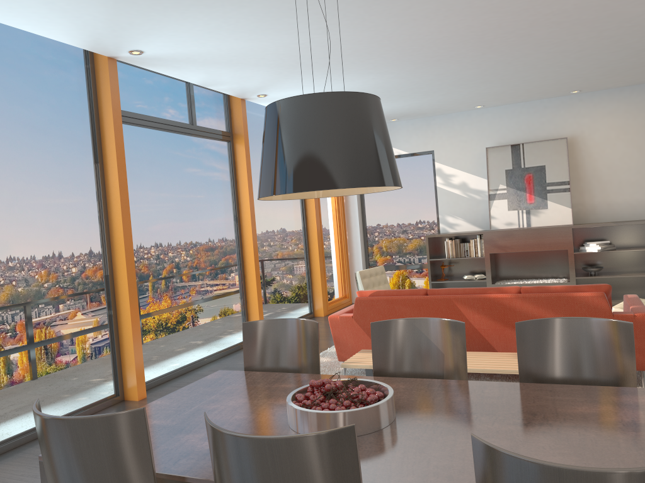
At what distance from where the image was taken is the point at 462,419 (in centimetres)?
210

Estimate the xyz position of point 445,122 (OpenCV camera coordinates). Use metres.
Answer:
(2.07, -1.91, 9.38)

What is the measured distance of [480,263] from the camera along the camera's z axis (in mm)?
9125

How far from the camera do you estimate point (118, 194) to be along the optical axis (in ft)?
16.7

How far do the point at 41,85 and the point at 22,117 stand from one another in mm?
357

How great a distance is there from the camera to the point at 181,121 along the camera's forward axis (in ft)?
20.5

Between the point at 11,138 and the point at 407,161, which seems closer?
the point at 11,138

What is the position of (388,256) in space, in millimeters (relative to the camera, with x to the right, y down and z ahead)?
(1189, 363, 9993)

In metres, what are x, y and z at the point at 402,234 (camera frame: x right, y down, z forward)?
(1.41, -0.04, 9.88)

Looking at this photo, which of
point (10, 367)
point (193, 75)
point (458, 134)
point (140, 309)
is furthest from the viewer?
point (458, 134)

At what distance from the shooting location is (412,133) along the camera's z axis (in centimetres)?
962

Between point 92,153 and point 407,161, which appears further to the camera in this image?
point 407,161

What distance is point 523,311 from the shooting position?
4.43 meters

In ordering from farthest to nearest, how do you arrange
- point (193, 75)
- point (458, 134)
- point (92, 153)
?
point (458, 134) > point (193, 75) > point (92, 153)

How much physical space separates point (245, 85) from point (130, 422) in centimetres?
526

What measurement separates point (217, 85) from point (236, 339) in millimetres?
3066

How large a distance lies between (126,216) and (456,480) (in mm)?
4229

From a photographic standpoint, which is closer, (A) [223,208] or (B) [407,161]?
(A) [223,208]

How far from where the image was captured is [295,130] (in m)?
1.96

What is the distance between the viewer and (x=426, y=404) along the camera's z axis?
2295mm

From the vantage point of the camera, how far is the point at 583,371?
99.0 inches

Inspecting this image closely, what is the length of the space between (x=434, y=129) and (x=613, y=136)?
2719mm

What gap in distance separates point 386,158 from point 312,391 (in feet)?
3.28
